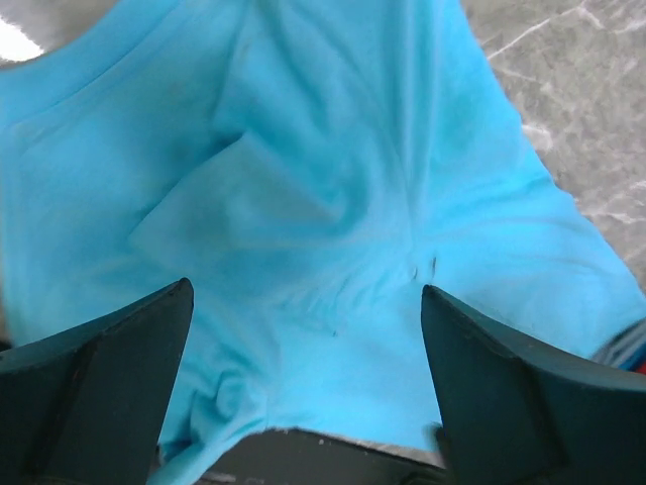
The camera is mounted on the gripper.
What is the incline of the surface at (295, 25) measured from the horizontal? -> Approx. 4°.
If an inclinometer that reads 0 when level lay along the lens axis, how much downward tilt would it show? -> Approx. 51°.
